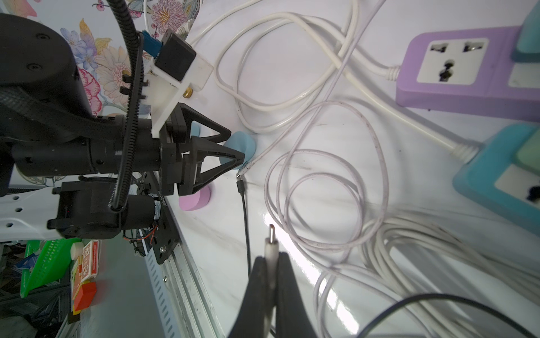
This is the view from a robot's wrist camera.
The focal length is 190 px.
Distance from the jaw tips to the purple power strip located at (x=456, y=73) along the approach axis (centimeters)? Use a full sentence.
Along the gripper's pointing direction, the purple power strip located at (x=456, y=73) lies ahead of the fingertips by 9.2 cm.
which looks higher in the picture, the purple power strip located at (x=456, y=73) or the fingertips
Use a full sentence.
The purple power strip located at (x=456, y=73) is higher in the picture.
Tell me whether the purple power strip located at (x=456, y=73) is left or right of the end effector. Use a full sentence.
In this image, the purple power strip located at (x=456, y=73) sits on the gripper's right.
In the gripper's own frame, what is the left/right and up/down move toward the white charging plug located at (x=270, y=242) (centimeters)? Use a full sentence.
Depth aside, aligning with the white charging plug located at (x=270, y=242) needs a move of 0.3 cm to the right and 1.8 cm up.
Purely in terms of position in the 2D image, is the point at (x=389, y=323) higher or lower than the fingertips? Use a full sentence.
In the 2D image, the point at (x=389, y=323) appears lower than the fingertips.
